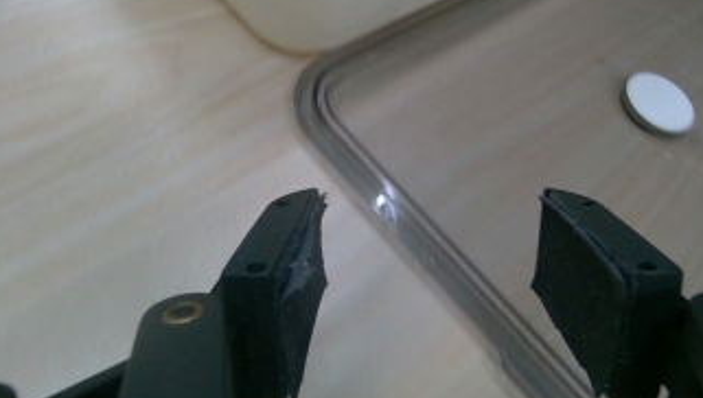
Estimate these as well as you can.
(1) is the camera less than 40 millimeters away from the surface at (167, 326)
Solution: no
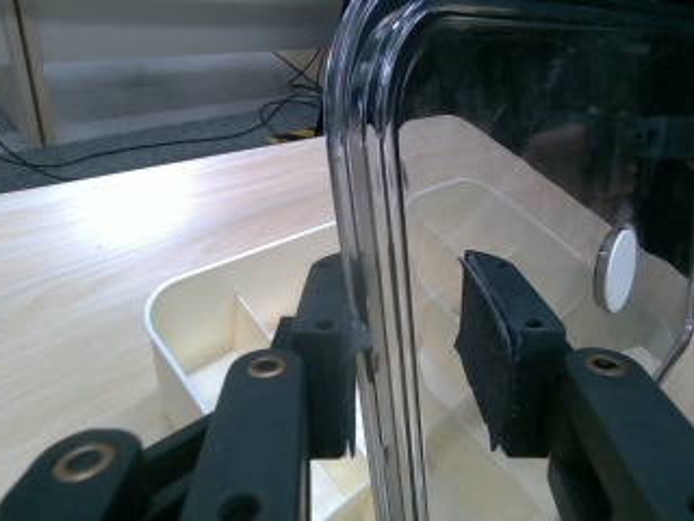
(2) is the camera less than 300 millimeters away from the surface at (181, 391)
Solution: yes
